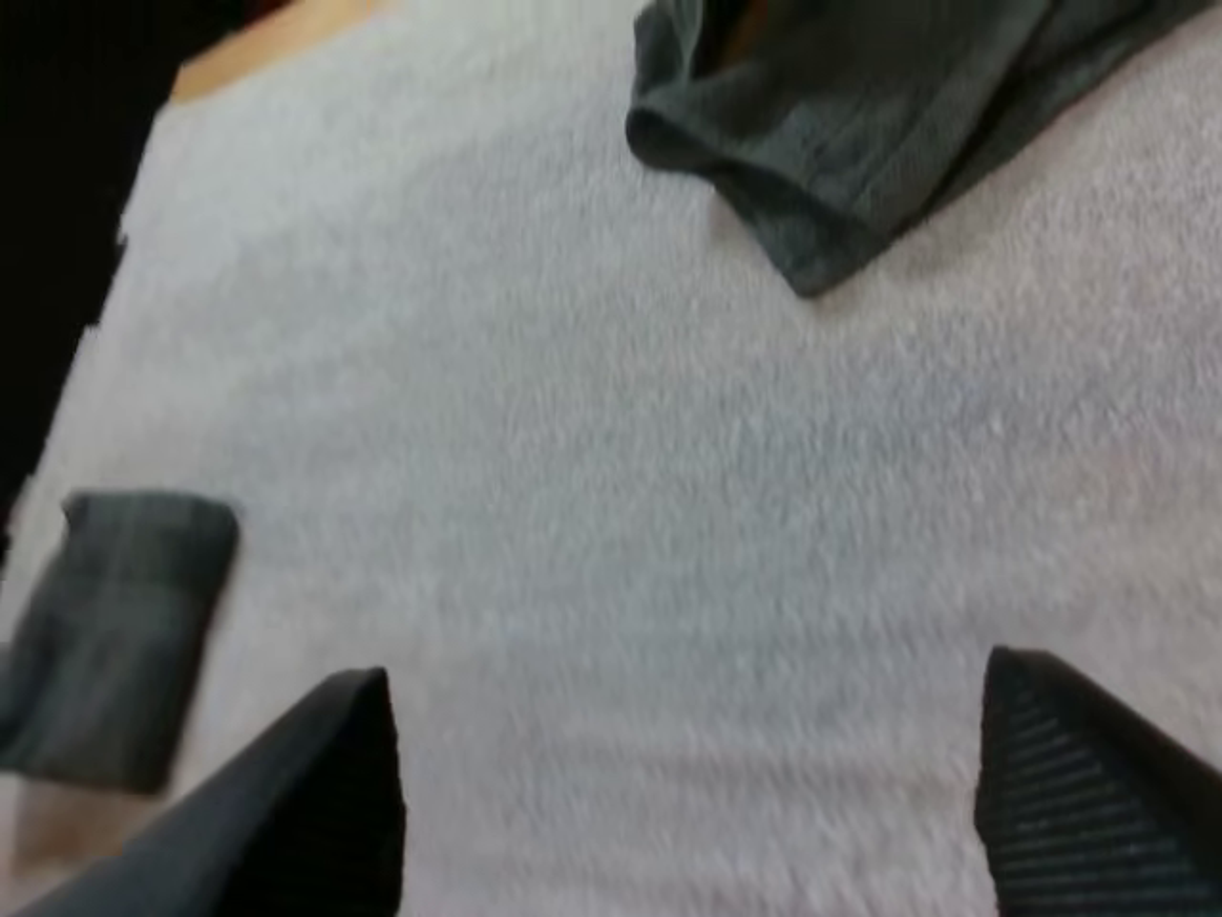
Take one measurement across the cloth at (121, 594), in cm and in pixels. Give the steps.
Actual span ≈ 14.9 cm
Endpoints: (67, 783), (151, 493)
Span in the image = √((151 − 67)² + (783 − 493)²) = 302 px
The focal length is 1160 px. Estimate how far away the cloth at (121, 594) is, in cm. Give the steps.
Depth = focal length × actual span / span in the image = 1160 × 14.9 / 302 = 57.2 cm
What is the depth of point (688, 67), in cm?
47.7
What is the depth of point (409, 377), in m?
0.561
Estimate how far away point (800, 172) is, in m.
0.419
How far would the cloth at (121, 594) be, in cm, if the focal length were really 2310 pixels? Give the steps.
Depth = focal length × actual span / span in the image = 2310 × 14.9 / 302 = 114.0 cm
